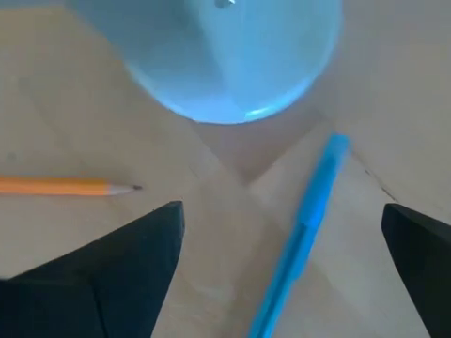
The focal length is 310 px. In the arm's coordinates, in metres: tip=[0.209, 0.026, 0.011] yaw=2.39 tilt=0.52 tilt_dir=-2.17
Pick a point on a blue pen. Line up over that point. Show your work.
Blue pen: pixel (299, 231)
Going straight down, the gripper lands at: (288, 218)
Gap right in the picture ≈ 0.005 m
Gap up in the picture ≈ -0.005 m
Picture right, in the arm's axes = (cos(yaw), sin(yaw)) = (cos(2.39), sin(2.39)) = (-0.731, 0.683)
Picture up, in the arm's axes = (-sin(yaw), cos(yaw)) = (-0.683, -0.731)
Move = gap right × picture right + gap up × picture up = 0.005 × (-0.731, 0.683) + (-0.005) × (-0.683, -0.731) = (0.000, 0.007) m
Target = tip + move = (0.209, 0.026) + (0.000, 0.007) = (0.209, 0.033) m
Distance to move = √(0.000² + 0.007²) = 0.007 m
Lined up before moving (within 0.02 m)? 0.007 < 0.02, so yes
